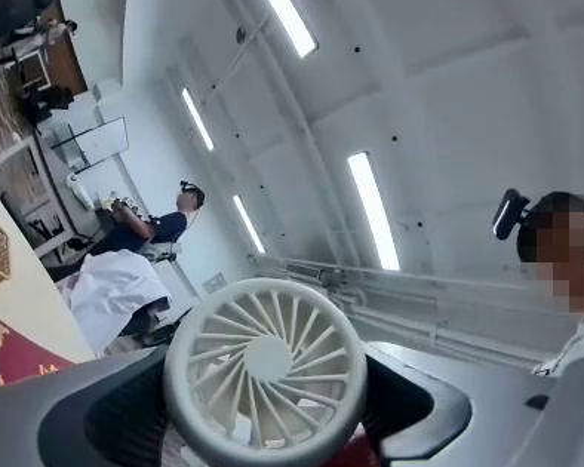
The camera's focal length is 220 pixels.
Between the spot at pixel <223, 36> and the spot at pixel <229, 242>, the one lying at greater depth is the spot at pixel <229, 242>.
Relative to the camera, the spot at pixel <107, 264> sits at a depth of 0.92 m.
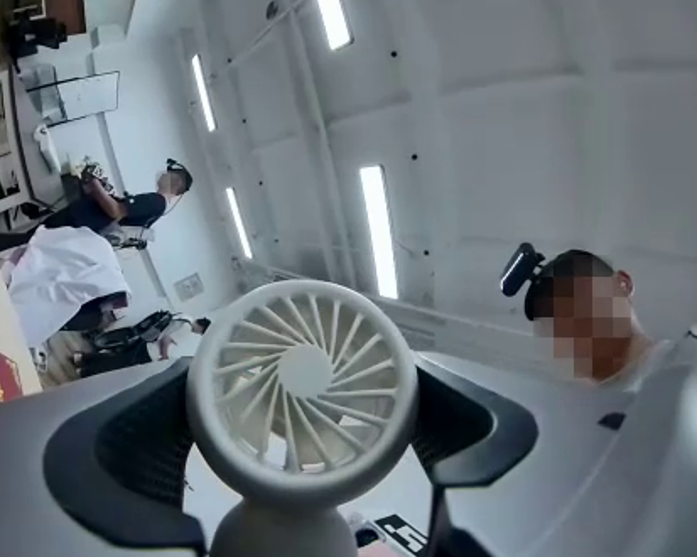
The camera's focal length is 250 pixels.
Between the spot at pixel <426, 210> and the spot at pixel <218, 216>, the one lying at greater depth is the spot at pixel <218, 216>.
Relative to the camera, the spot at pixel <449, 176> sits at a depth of 2.45 m.
